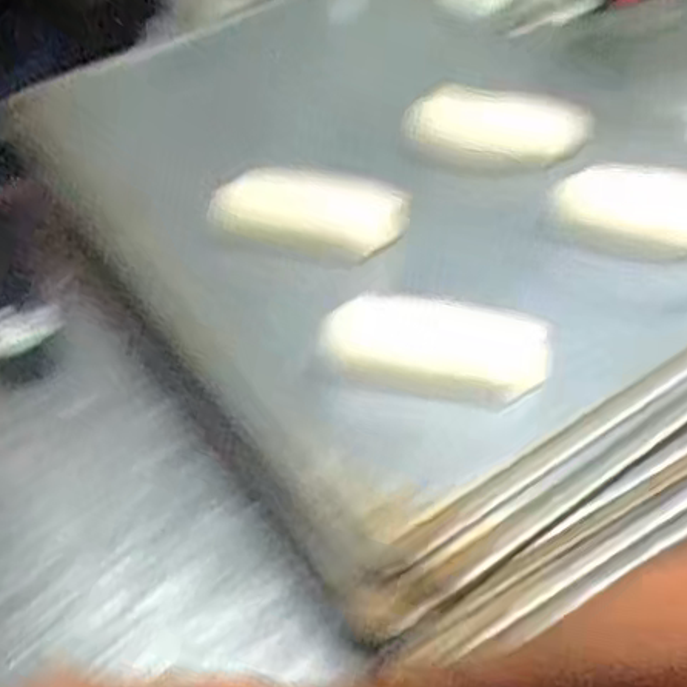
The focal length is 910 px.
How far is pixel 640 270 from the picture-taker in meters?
0.490

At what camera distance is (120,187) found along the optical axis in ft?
1.849

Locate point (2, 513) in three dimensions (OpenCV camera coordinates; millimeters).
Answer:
(-190, 95, 516)

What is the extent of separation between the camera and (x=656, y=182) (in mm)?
490

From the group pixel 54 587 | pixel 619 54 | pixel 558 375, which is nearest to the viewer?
pixel 558 375

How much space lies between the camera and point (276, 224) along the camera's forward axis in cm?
51.1

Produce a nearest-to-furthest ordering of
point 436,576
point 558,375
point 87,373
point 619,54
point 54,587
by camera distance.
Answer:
point 436,576 < point 558,375 < point 54,587 < point 87,373 < point 619,54

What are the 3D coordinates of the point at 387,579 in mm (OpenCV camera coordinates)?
(19, 101, 391)

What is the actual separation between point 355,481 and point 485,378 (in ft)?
0.271

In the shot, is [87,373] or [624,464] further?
[87,373]

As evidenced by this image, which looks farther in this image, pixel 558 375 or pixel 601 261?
pixel 601 261

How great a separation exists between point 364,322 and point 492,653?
16.2 cm

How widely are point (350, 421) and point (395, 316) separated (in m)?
0.056

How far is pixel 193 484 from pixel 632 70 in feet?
1.982

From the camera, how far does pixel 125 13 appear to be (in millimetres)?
968

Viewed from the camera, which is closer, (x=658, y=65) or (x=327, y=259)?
(x=327, y=259)

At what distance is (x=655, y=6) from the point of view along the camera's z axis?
2.571ft

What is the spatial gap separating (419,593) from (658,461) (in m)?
0.132

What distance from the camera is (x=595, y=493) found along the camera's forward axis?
1.361 feet

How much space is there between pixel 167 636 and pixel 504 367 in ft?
0.698

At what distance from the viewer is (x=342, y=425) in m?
0.446

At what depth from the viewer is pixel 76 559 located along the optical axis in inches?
19.30

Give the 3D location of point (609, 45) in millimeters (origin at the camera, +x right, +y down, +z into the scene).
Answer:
(244, -274, 822)
